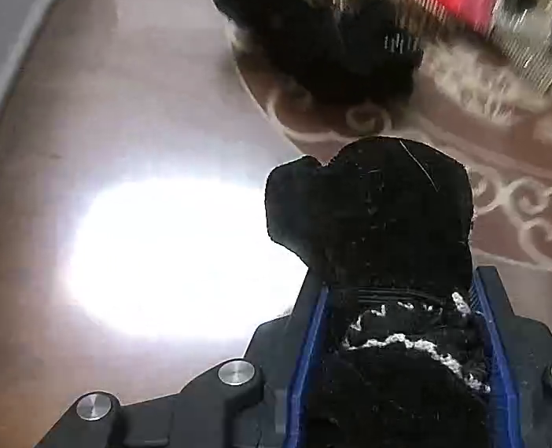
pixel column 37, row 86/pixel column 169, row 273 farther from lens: pixel column 37, row 86
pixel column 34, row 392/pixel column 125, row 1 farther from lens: pixel column 125, row 1
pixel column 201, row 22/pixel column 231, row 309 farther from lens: pixel column 201, row 22
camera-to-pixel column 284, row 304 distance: 18.3 cm
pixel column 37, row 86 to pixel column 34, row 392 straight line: 16.0 cm
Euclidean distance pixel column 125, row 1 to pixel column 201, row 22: 6.1 cm
